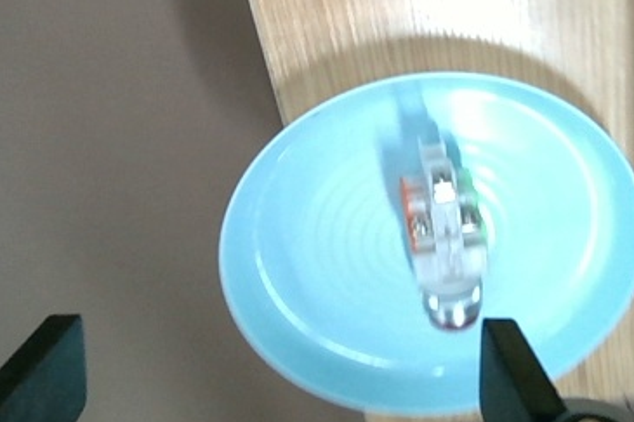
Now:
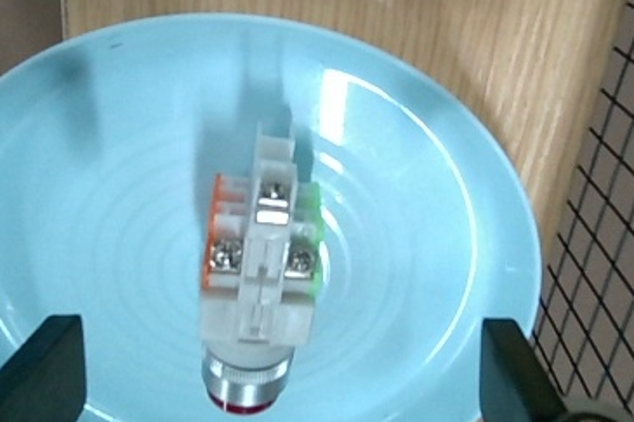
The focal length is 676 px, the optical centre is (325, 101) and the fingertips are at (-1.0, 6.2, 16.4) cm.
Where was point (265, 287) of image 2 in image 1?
[452, 241]
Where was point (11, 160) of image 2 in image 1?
[269, 202]
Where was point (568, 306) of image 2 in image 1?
out of view
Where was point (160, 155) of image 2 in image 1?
[359, 174]
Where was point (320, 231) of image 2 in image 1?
[477, 197]
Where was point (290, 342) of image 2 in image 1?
[477, 275]
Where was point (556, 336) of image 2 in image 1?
out of view
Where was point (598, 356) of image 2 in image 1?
out of view
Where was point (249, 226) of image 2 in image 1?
[431, 204]
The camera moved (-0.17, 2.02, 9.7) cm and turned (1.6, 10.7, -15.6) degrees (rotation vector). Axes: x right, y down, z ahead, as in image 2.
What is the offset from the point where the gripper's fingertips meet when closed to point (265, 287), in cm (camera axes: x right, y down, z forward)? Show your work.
Same point in image 1: (452, 241)
Lens distortion: small
With the camera's turn undone = (452, 241) rotated by (-1.6, -10.7, 15.6) degrees = (282, 271)
Shift in x = 282 - 265 = 17 px
Pixels from centre = 282 - 325 = -43 px
Depth = (focal length * move right - pixels from centre * move ahead) / shift = (676 * (-0.17) - (-43) * 9.7) / 17 = (-114.92 - (-417.1)) / 17 = 302.18 / 17 = 17.8 cm
Right of the camera = (x - centre x) * depth / focal length = (265 - 325) * 17.8 / 676 = -1.6 cm
Down from the camera = (y - centre y) * depth / focal length = (287 - 101) * 17.8 / 676 = 4.9 cm
Offset = (right, down, depth) - fingertips = (-1.6, 4.9, 17.8) - (-1.0, 6.2, 16.4) = (-0.6, -1.3, 1.4) cm
Would the fingertips close on that exact spot? maybe
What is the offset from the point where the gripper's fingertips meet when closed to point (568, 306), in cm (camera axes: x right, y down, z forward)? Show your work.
Same point in image 1: out of view, so can't triangulate
Depth ~ 21.3 cm
Right of the camera = (x - centre x) * depth / focal length = (568 - 325) * 21.3 / 676 = 7.7 cm
Down from the camera = (y - centre y) * depth / focal length = (306 - 101) * 21.3 / 676 = 6.5 cm
Offset = (right, down, depth) - fingertips = (7.7, 6.5, 21.3) - (-1.0, 6.2, 16.4) = (8.7, 0.3, 4.9) cm
Would the fingertips close on that exact spot? no
